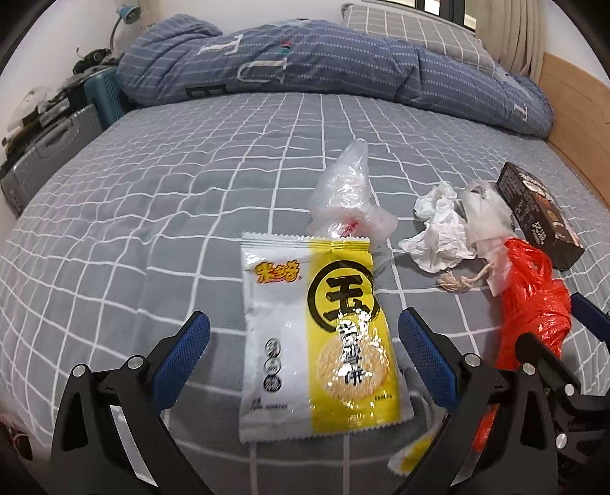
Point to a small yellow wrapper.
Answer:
(412,453)

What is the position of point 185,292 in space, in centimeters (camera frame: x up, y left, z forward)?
(-2.8, 7.9, 14.3)

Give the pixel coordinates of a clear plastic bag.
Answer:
(347,198)

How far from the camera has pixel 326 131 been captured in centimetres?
34.5

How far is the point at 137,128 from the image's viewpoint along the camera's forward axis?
456mm

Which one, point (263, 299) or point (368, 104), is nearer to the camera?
point (263, 299)

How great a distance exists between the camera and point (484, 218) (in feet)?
0.489

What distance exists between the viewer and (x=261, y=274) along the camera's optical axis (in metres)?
0.114

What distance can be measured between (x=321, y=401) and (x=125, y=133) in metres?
0.725

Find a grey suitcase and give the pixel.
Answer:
(46, 156)

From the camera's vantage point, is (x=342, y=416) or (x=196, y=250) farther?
(x=196, y=250)

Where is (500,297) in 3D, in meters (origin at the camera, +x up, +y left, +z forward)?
(-0.039, -0.165, 0.141)

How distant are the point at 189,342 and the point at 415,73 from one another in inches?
30.42

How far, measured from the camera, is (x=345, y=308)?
0.411 ft

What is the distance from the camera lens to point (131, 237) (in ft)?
0.592

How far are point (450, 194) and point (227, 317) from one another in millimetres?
204

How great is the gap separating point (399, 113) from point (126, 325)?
66.1 cm

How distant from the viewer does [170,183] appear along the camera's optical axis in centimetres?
23.7

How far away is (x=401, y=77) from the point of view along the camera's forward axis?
1.600ft

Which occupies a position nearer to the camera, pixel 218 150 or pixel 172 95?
pixel 218 150
